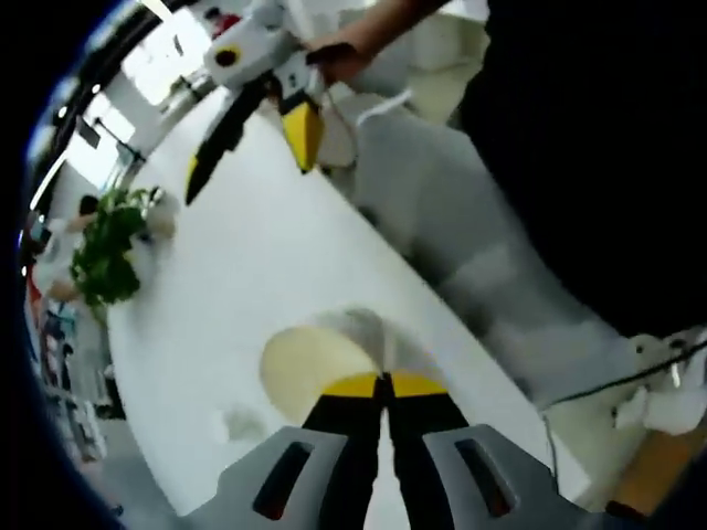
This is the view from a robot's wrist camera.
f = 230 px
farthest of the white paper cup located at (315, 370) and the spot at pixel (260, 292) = spot at pixel (260, 292)
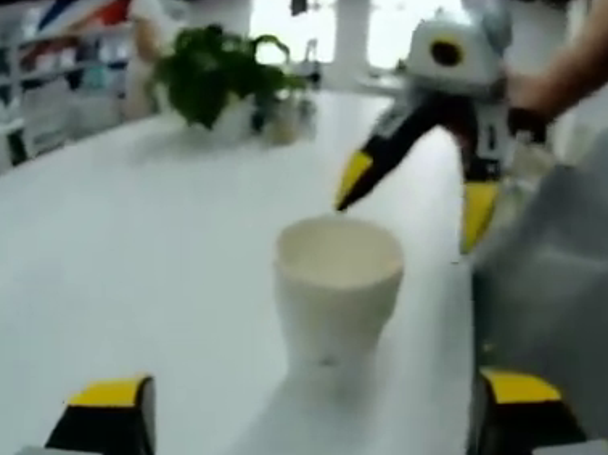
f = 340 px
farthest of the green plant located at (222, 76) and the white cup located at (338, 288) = green plant
